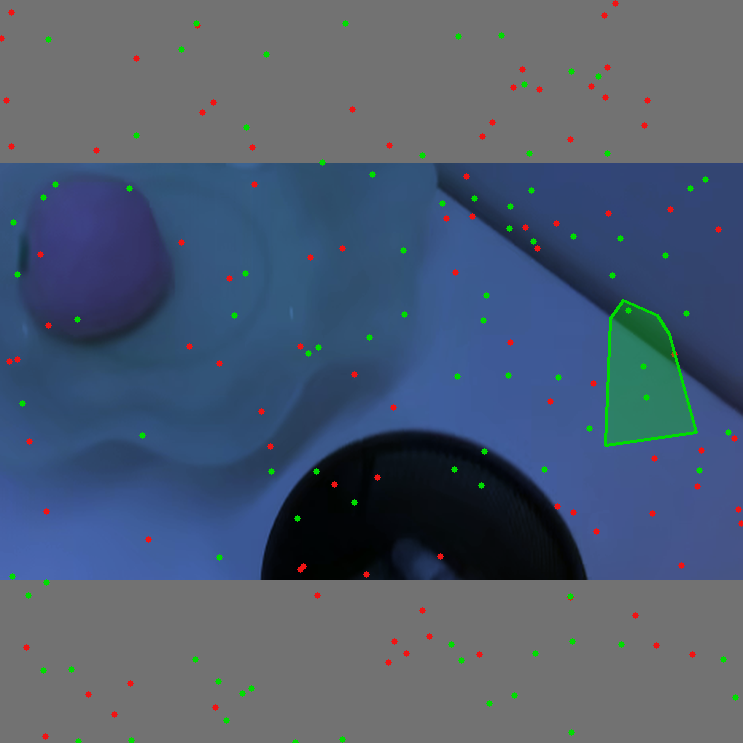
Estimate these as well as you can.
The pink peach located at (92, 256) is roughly 5.7 cm across.
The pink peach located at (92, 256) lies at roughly 36.0 cm from the camera.
